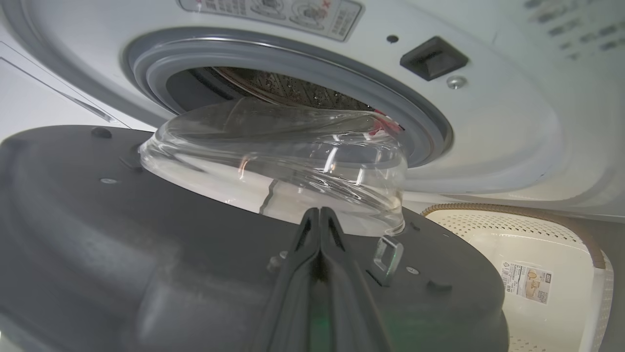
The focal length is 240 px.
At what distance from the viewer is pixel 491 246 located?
1.397ft

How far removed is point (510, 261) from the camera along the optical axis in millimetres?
431

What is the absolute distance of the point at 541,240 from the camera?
42.1 centimetres

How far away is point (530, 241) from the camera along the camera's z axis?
1.391 ft

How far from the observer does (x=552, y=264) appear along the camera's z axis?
0.413 metres
